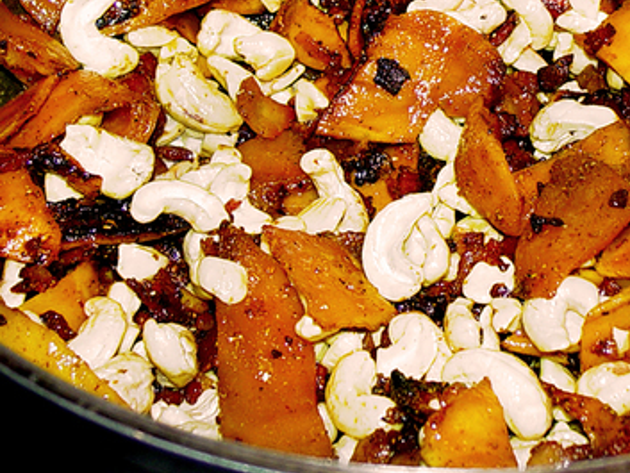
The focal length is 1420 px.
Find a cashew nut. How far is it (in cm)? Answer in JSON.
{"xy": [505, 388], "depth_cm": 32.3}
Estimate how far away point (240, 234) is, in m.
0.348
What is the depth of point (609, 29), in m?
0.391
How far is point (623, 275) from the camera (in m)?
0.340
